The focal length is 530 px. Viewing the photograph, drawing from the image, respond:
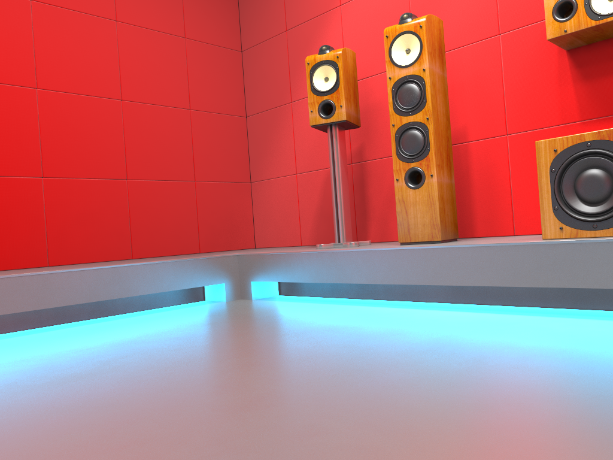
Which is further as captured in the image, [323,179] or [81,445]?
[323,179]

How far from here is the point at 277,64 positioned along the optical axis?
3.77 m

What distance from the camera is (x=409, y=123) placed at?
2.38 m

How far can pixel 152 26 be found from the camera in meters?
3.51

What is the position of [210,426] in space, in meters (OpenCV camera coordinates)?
(-0.17, 0.35, 0.95)

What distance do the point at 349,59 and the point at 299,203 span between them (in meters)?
1.17

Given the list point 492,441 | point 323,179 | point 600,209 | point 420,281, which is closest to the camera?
point 492,441

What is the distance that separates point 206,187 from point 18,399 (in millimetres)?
2630

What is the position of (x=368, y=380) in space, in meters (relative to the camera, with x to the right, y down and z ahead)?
(0.14, 0.33, 1.17)

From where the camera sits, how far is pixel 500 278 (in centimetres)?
186

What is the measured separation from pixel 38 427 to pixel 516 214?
7.45 ft

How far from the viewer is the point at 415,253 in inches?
82.8

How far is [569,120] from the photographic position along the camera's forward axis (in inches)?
95.2

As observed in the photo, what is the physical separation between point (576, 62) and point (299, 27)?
1858 mm

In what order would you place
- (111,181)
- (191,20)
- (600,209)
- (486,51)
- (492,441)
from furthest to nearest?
(191,20) → (111,181) → (486,51) → (600,209) → (492,441)

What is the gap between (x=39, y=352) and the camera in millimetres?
1769

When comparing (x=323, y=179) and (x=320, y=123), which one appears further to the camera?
(x=323, y=179)

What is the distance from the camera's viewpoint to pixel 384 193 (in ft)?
10.4

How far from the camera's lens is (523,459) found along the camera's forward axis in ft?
2.40

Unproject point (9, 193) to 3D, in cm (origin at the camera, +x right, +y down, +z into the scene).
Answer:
(-159, -19, 285)

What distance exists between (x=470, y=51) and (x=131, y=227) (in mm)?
2227

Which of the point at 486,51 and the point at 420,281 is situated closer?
the point at 420,281

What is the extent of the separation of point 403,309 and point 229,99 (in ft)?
7.88
